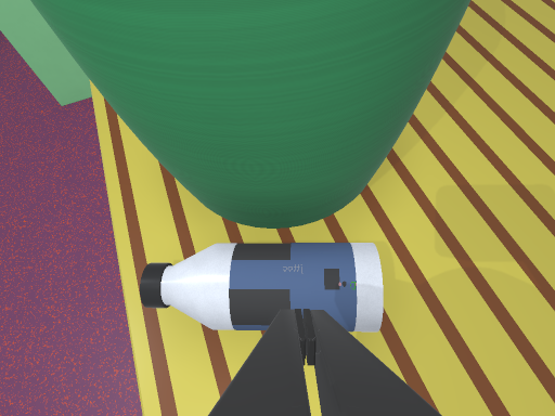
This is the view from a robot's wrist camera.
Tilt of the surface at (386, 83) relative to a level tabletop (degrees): 87 degrees
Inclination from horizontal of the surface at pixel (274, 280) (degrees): 10 degrees
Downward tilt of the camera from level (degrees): 60 degrees
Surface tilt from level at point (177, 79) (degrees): 87 degrees
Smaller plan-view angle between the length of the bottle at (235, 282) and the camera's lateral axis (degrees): 2 degrees
